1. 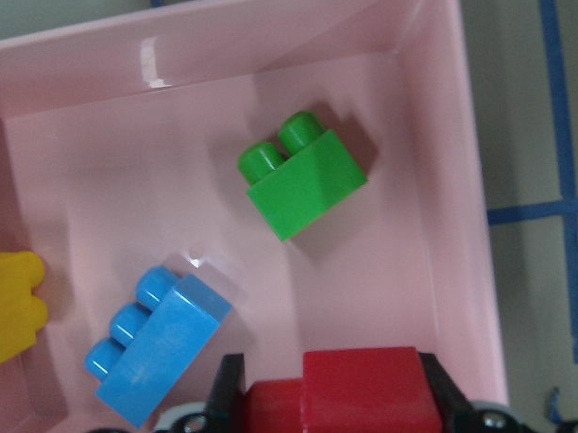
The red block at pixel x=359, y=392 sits 126mm from the camera.
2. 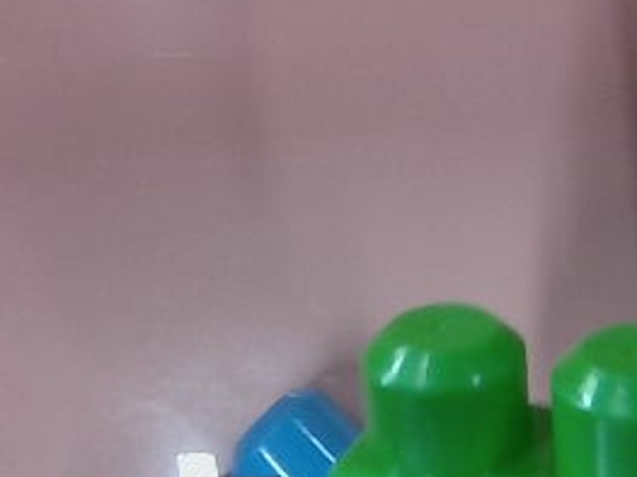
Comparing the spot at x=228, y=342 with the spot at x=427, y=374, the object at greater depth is the spot at x=228, y=342.
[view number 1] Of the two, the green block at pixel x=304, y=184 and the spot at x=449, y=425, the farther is the green block at pixel x=304, y=184.
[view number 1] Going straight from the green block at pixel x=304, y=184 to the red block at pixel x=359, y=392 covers 149mm.
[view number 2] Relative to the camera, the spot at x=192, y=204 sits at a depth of 289mm.
